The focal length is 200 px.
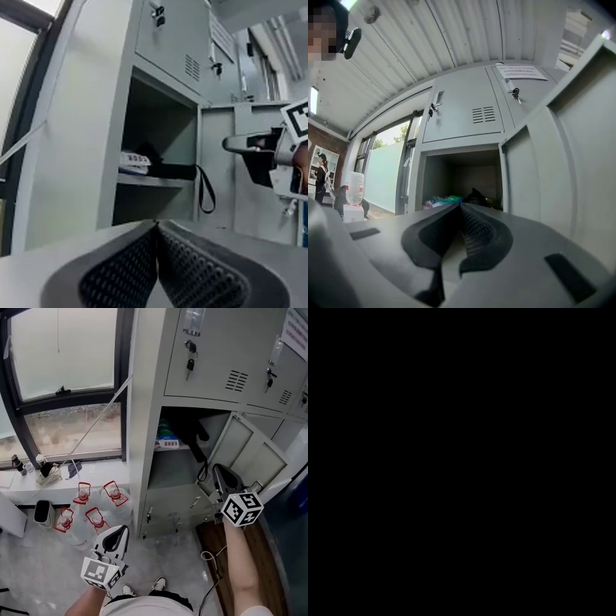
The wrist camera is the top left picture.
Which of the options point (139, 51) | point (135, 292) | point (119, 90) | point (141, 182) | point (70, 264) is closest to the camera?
point (70, 264)

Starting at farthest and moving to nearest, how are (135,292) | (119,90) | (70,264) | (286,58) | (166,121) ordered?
(286,58), (166,121), (119,90), (135,292), (70,264)

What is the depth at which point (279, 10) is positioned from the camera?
1.321 metres

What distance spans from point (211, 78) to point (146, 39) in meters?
0.296

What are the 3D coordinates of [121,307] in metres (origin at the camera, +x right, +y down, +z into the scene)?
(-0.014, 0.069, 0.082)

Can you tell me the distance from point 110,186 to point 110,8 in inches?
18.30

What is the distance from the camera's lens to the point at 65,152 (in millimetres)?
448

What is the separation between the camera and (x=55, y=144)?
0.510 m

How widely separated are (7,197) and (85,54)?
2.164 feet

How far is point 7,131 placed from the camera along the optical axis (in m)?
0.769

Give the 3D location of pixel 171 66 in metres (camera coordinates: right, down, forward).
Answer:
(0.043, -0.212, 0.463)

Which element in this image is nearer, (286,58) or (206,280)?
(206,280)

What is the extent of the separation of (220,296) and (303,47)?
21.539ft

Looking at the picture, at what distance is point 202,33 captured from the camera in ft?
1.950

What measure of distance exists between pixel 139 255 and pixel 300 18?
5703 mm

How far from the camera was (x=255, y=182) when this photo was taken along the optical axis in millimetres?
364

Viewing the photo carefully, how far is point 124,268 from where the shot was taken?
0.084 metres

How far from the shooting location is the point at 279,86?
546.3 centimetres

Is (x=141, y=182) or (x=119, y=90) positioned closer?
(x=119, y=90)

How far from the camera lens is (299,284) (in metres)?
0.052

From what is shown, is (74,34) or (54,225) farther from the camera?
(74,34)

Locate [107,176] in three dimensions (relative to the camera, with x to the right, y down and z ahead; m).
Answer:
(-0.076, 0.038, 0.327)

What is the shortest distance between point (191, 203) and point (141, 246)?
0.449 m
